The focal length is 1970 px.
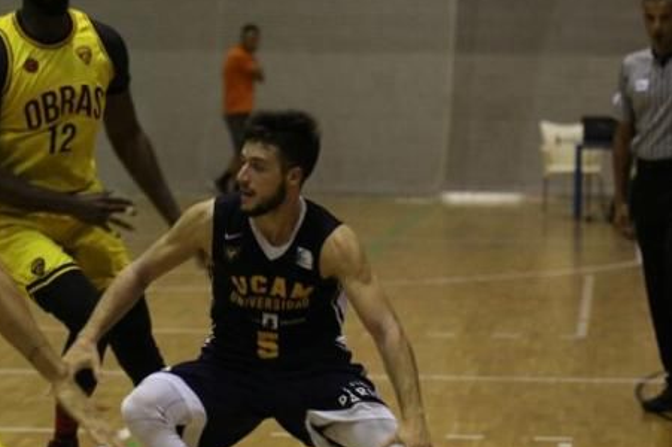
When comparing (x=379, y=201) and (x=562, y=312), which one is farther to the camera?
(x=379, y=201)

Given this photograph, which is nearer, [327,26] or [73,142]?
[73,142]

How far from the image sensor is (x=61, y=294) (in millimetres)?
6972

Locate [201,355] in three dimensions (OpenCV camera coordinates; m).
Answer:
(-0.43, 0.42, 6.25)

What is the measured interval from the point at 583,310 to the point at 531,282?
1828mm

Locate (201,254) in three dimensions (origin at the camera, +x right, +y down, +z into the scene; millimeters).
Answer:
(-419, 95, 6147)

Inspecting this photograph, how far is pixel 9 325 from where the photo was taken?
419 cm

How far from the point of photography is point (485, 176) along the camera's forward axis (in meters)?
25.0

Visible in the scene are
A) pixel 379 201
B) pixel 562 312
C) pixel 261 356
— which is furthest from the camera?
pixel 379 201

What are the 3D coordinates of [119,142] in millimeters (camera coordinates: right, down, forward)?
(-831, -312, 7576)

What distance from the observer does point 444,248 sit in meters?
18.7

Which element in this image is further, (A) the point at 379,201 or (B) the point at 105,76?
(A) the point at 379,201

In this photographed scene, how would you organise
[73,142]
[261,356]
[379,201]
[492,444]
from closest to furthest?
1. [261,356]
2. [73,142]
3. [492,444]
4. [379,201]

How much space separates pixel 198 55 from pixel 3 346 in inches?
519

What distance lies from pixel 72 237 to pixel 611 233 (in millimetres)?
13742

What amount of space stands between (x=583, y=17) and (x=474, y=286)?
9860mm

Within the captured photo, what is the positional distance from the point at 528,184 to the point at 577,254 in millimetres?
6639

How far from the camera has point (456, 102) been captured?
25018 mm

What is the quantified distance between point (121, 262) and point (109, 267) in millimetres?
52

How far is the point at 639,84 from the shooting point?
974 centimetres

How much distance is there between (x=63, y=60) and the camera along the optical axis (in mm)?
7261

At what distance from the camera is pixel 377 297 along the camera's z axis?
5.80 metres

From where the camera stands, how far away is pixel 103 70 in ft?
24.2
